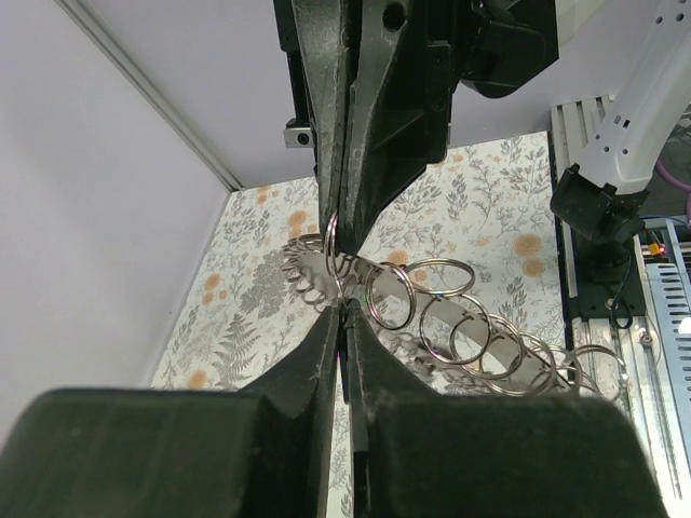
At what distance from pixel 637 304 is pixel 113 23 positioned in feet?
3.112

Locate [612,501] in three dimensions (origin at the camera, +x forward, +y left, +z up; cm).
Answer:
(3.0, -1.9, -1.7)

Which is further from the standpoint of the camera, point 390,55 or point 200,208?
point 200,208

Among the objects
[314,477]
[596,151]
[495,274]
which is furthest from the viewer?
[495,274]

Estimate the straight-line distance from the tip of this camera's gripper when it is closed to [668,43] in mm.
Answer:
410

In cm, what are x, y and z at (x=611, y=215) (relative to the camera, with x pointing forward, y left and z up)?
(44.8, -28.4, 5.3)

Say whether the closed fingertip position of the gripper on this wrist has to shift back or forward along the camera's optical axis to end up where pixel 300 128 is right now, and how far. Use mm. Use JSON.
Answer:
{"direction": "forward", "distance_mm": 52}

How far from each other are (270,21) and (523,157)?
485mm

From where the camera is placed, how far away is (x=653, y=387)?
1.493 ft

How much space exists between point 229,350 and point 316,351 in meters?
0.692

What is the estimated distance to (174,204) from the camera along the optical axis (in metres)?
0.907

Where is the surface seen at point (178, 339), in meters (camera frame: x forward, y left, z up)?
(0.821, 0.332, -0.146)

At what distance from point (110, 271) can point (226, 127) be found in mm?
388

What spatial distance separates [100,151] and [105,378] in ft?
1.347

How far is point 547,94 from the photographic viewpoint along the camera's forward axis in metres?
0.723

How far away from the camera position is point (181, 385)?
75.1cm

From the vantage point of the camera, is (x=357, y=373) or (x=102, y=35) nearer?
(x=357, y=373)

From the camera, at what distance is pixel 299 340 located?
0.696 meters

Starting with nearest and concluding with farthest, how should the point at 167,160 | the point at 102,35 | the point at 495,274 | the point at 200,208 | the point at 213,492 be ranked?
1. the point at 213,492
2. the point at 495,274
3. the point at 102,35
4. the point at 167,160
5. the point at 200,208

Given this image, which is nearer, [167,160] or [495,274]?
[495,274]

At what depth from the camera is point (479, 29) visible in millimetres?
233

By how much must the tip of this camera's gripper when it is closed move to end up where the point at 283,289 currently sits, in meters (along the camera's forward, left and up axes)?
(0.626, 0.115, -0.027)

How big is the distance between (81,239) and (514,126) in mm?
808

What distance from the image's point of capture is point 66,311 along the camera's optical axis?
0.687m

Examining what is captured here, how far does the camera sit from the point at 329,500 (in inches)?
21.06

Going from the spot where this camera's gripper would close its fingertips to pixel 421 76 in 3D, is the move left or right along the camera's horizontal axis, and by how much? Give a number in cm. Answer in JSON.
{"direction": "right", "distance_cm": 3.3}

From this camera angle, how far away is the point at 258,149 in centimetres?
95.7
